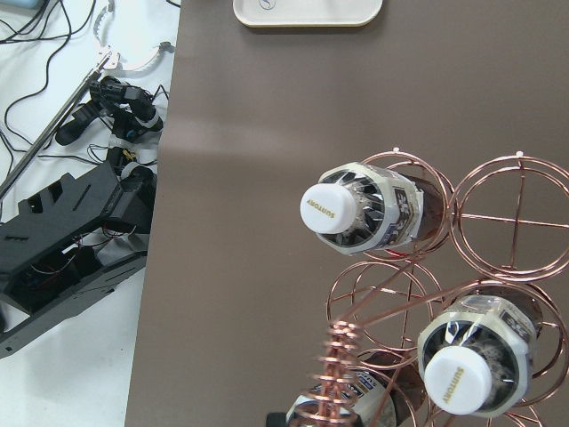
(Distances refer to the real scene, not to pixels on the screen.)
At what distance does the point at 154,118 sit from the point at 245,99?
0.650 ft

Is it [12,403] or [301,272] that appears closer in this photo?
[301,272]

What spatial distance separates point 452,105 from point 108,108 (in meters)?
0.56

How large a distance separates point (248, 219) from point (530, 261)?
390 millimetres

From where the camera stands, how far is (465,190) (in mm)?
557

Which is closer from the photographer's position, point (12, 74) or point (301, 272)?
point (301, 272)

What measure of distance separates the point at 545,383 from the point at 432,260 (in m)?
0.21

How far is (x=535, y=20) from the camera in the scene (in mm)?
539

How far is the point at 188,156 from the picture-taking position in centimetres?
65.3

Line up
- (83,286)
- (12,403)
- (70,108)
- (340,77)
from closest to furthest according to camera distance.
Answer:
(340,77) < (83,286) < (70,108) < (12,403)

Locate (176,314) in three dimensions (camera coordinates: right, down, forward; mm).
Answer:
(-172, 156, 656)

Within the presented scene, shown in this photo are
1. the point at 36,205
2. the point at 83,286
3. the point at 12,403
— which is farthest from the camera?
the point at 12,403

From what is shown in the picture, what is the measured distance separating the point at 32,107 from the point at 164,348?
1.901 feet

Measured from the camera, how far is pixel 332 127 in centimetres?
60.0

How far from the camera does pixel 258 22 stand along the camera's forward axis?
0.62m

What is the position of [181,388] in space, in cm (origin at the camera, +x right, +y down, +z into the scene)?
(-16.3, 27.2, 65.3)

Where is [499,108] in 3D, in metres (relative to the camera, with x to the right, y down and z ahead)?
(0.285, -0.143, 0.549)

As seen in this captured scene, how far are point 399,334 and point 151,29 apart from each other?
0.69 meters

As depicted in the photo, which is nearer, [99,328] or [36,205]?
[36,205]

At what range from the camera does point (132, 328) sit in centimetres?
78.6

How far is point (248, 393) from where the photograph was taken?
2.056ft

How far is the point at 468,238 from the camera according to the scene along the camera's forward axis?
1.828ft

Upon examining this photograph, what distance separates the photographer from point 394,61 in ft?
1.90
